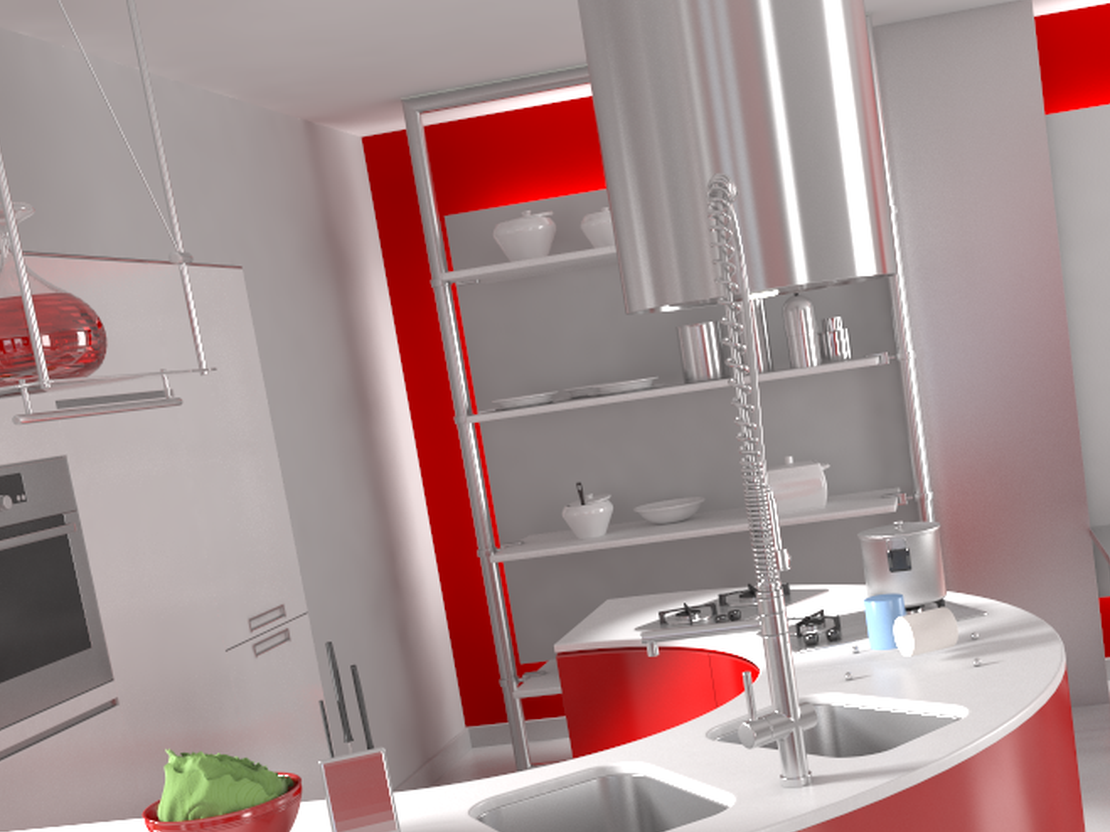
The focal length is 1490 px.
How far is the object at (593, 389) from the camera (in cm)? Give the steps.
Edge pixels: (567, 397), (627, 390)
Physical size ≈ 22.8 cm
Size in the image = sqrt((627 - 567)^2 + (397 - 390)^2) = 60 px
Distance from the camera = focal length * physical size / size in the image = 1490 * 22.8 / 60 = 566.2 cm
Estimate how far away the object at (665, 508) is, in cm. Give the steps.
Edge pixels: (636, 512), (703, 502)
Physical size ≈ 25.6 cm
Size in the image = sqrt((703 - 636)^2 + (512 - 502)^2) = 68 px
Distance from the camera = focal length * physical size / size in the image = 1490 * 25.6 / 68 = 560.9 cm
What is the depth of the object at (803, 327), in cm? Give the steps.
Edge pixels: (795, 295), (808, 367)
Physical size ≈ 25.8 cm
Size in the image = sqrt((808 - 795)^2 + (367 - 295)^2) = 73 px
Distance from the camera = focal length * physical size / size in the image = 1490 * 25.8 / 73 = 526.6 cm
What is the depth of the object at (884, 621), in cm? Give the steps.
Edge pixels: (883, 594), (883, 650)
Physical size ≈ 11.5 cm
Size in the image = 650 - 594 = 56 px
Distance from the camera = focal length * physical size / size in the image = 1490 * 11.5 / 56 = 306.0 cm
